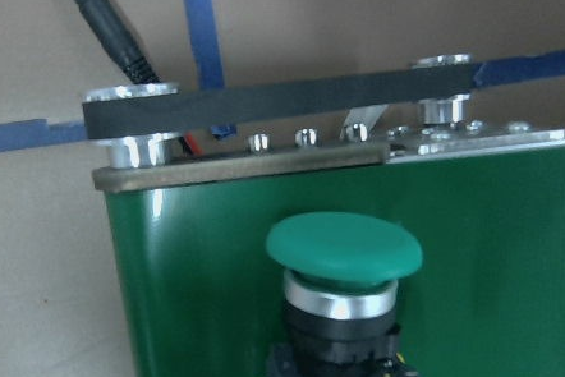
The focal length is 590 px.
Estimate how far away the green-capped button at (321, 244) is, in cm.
16.5
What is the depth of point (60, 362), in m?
0.283
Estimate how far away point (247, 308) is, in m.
0.189
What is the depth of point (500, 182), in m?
0.184
